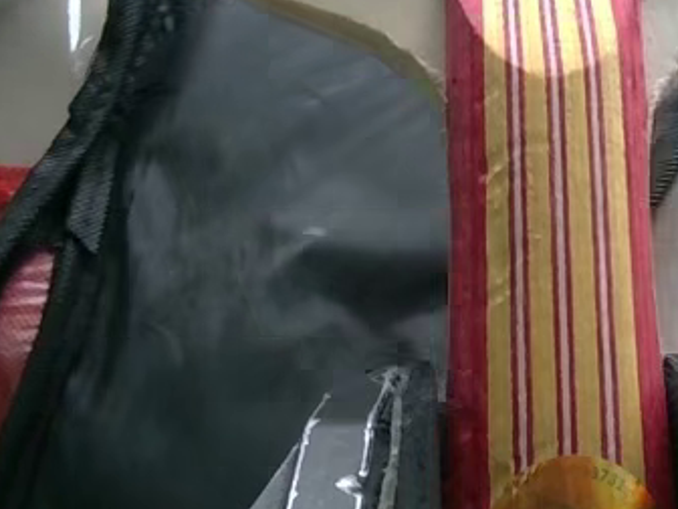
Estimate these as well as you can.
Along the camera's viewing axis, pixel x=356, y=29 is 0.110 metres out.
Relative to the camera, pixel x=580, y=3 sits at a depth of 0.099 metres.
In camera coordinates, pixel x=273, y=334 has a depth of 0.177 metres.
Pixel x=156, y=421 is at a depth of 0.178 metres.
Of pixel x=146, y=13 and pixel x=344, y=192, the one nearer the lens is pixel x=344, y=192.
